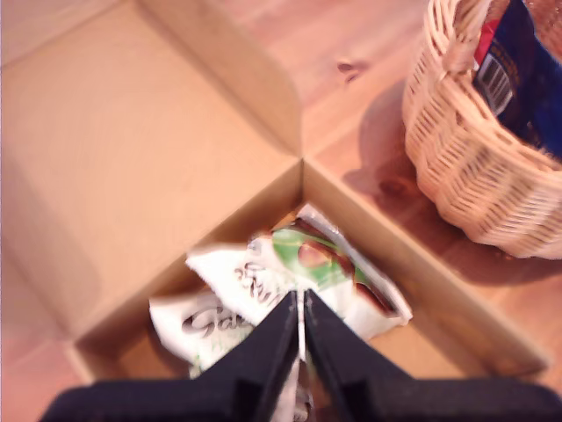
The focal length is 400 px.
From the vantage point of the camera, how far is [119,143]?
0.279 m

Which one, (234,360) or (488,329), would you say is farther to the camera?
(488,329)

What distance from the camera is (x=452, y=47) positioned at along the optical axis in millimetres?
235

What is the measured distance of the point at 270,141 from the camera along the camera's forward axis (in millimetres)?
291

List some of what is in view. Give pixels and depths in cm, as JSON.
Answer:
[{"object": "pale green-white bags", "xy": [290, 277], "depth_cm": 25.2}]

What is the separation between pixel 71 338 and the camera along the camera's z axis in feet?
0.767

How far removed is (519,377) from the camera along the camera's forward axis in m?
0.256

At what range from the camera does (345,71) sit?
0.409 metres

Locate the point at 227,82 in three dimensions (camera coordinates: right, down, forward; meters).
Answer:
(-0.043, -0.097, 0.290)

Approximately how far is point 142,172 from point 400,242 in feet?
0.593

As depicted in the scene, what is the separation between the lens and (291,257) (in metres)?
0.266

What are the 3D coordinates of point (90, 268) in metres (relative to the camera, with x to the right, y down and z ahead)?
(-0.124, 0.033, 0.252)

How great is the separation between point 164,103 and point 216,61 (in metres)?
0.048

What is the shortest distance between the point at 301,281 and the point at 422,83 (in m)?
0.153

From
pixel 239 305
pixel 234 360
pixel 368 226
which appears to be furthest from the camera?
pixel 368 226

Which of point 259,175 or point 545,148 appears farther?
point 259,175

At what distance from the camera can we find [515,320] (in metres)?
0.293

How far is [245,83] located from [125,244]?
5.30 inches
